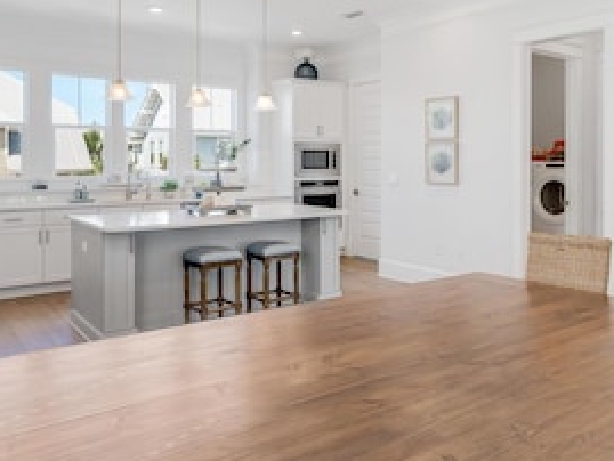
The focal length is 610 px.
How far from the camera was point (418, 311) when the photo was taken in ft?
6.85

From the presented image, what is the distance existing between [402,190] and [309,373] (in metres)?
4.97

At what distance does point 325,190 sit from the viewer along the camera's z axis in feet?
26.2

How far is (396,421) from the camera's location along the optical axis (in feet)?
4.12

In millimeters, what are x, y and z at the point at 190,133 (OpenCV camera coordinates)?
(-1413, -1254, 7860)

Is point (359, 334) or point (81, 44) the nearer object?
point (359, 334)

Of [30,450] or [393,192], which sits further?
[393,192]

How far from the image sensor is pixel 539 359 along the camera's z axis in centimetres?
157

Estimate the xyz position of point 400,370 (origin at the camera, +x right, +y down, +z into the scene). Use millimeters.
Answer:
(241, 341, 1533)

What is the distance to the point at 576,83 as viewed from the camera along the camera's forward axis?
591 centimetres

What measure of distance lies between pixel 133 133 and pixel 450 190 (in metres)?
3.89

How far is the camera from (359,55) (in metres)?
7.73

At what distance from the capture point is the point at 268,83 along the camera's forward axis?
7.78m

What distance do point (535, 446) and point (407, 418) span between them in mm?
257

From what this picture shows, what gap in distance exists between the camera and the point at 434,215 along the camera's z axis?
5956 millimetres

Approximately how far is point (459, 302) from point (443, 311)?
0.15 meters

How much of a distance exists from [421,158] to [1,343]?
152 inches

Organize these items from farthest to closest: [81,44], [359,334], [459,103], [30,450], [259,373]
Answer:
[81,44], [459,103], [359,334], [259,373], [30,450]

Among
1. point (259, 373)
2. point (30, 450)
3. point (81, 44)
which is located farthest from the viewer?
point (81, 44)

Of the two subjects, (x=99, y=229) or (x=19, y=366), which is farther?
(x=99, y=229)

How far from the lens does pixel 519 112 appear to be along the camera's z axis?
5044 millimetres

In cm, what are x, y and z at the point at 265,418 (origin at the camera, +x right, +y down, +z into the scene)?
(-7, 37, 129)

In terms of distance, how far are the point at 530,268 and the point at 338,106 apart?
5704 millimetres
